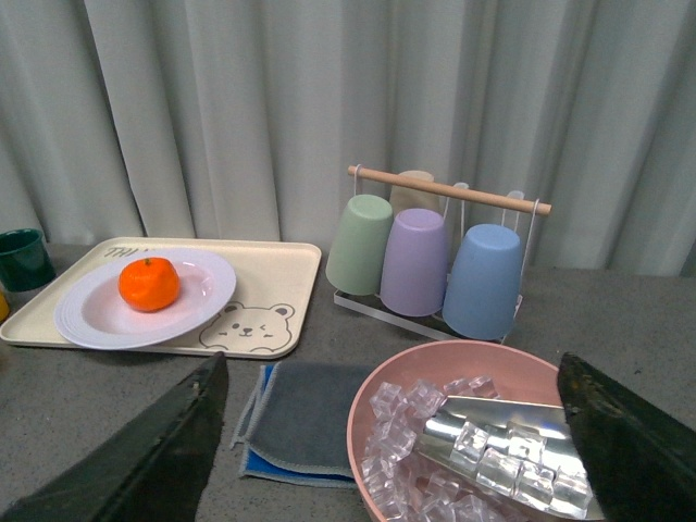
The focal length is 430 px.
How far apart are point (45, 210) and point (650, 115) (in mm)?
960

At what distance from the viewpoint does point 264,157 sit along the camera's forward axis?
2.124ft

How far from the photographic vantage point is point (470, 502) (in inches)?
11.32

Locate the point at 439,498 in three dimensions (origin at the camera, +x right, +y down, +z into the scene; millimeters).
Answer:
(65, 166, 306)

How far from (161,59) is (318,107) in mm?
230

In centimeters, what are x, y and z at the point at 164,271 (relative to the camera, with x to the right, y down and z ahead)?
(-24.4, 0.7, 57.3)

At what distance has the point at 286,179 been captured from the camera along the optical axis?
0.683 meters

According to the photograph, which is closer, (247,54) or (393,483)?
(393,483)

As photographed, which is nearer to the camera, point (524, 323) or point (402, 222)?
point (402, 222)

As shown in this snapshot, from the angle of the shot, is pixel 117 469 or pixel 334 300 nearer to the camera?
pixel 117 469

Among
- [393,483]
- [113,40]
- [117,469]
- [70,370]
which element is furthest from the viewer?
[113,40]

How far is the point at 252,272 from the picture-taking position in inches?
26.50

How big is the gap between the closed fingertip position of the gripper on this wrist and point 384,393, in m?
0.272

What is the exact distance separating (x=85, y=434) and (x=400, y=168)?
53.1 cm

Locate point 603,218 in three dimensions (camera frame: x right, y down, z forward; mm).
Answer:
(391, -74, 660)

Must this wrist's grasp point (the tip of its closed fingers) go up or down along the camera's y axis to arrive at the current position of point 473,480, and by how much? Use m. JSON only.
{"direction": "down", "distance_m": 0.127}

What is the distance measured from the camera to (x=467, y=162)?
0.664m

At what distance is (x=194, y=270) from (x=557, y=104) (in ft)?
1.862

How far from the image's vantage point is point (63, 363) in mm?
505

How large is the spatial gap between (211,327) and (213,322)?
0.041 feet

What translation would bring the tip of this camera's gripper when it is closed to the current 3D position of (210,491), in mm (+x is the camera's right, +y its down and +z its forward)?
(-127, 172, 271)

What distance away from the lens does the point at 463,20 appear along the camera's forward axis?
0.532 m

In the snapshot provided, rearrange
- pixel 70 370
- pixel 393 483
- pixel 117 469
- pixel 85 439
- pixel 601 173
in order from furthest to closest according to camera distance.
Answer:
pixel 601 173, pixel 70 370, pixel 85 439, pixel 393 483, pixel 117 469

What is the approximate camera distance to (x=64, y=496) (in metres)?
0.060

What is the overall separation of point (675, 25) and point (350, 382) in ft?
1.863

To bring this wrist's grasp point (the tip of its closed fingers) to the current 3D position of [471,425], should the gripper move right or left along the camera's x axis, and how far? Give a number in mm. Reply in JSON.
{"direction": "right", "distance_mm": 84}

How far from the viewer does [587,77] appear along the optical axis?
59.9 centimetres
